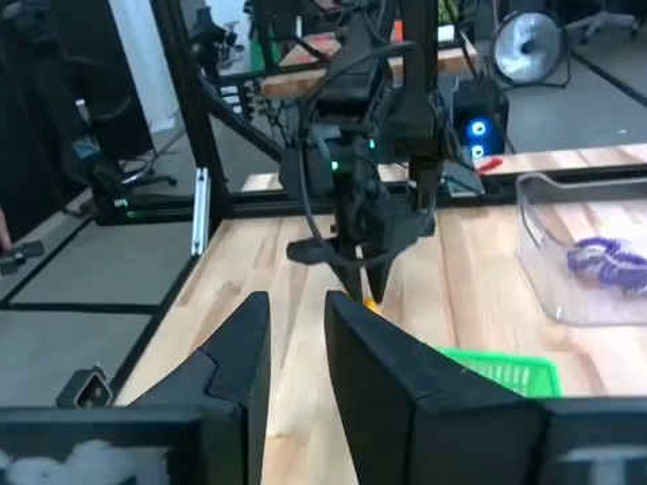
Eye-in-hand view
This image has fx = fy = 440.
How far is the green tray @ (527, 375) from the end effector fingertips?
Around 36 cm, I'd say.
